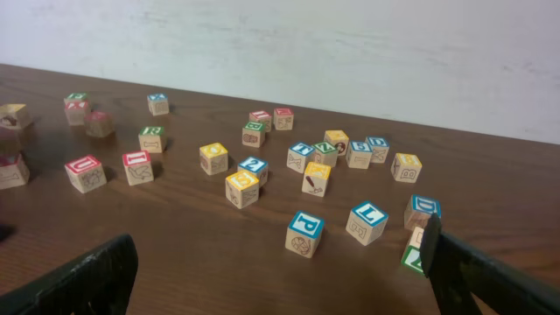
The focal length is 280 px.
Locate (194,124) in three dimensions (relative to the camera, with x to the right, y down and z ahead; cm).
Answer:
(-14.9, -5.7, 51.3)

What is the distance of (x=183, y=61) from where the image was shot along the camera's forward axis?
2.018ft

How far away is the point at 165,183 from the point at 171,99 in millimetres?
288

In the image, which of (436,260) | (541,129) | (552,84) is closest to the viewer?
(436,260)

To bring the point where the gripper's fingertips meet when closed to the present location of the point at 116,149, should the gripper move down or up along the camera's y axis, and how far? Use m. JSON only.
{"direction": "up", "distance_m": 0.046}

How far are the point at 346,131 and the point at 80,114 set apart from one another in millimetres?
463

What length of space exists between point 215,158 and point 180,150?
8.8 cm

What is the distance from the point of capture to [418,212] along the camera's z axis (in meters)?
0.318

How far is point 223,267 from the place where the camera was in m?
0.274

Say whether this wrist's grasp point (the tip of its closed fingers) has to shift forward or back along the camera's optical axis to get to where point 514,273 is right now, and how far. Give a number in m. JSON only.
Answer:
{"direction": "back", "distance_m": 0.027}

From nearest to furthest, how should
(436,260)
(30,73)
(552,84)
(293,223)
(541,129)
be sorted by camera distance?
(436,260), (293,223), (552,84), (541,129), (30,73)

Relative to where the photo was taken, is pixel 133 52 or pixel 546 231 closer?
pixel 546 231

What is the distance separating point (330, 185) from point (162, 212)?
22.0 centimetres

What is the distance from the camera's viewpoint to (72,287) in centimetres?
6.5

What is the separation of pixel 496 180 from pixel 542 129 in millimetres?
237

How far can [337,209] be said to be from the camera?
1.169ft

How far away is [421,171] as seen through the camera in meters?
0.444

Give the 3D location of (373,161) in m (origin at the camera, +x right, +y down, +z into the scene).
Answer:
(0.153, 0.008, 0.452)

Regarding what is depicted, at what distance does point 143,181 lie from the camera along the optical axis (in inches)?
14.39

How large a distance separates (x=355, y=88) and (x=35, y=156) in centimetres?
55.2

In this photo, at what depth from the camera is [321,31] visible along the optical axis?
53.7cm

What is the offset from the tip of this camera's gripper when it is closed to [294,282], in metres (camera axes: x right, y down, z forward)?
(0.016, 0.084, 0.172)

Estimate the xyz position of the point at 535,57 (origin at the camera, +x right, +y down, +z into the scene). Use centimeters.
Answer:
(45.8, -17.5, 49.8)

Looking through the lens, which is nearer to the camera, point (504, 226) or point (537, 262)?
point (537, 262)

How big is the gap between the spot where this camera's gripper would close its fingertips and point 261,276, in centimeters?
19.2

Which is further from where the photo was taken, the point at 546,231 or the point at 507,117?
the point at 507,117

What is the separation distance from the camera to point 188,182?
37.6 centimetres
